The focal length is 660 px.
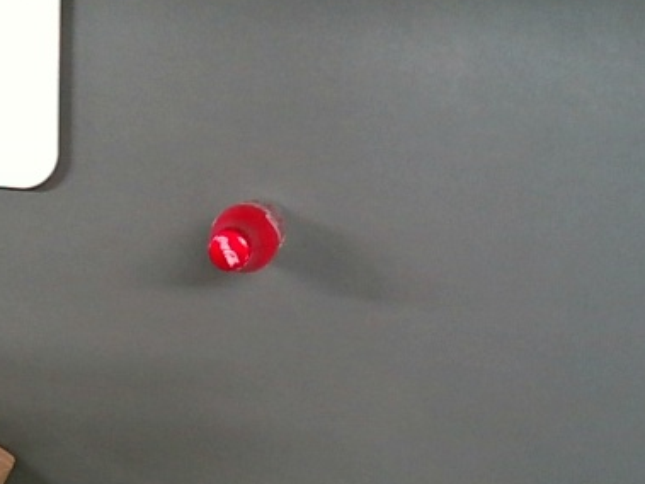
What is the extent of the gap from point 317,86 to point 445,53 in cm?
11.3

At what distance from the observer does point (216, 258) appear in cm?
44.3

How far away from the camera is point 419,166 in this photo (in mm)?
607

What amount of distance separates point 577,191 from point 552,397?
0.192 metres

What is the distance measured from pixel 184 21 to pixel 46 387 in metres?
0.374

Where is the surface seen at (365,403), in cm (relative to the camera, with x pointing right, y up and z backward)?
(4.0, -15.6, -62.8)

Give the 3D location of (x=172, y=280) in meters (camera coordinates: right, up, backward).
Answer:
(-0.143, -0.037, -0.614)

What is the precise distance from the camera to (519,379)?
0.627m

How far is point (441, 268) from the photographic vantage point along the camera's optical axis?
616 millimetres

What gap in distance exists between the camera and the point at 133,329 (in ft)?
2.029

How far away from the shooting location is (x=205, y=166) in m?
0.604

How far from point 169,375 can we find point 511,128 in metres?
0.389

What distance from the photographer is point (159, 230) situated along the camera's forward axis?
0.609m

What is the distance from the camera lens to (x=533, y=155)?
0.607 m

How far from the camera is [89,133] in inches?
23.61

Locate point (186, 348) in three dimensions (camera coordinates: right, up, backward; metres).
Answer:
(-0.132, -0.103, -0.621)

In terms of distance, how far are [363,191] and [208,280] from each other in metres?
0.165

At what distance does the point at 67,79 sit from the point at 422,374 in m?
0.429
